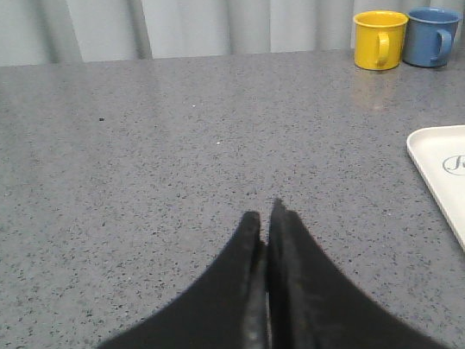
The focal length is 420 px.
The yellow mug is the target; the vertical direction the tray at (450, 155) needs to travel in the image is up.
The side of the image the yellow mug must move toward to reach the tray at (450, 155) is the right.
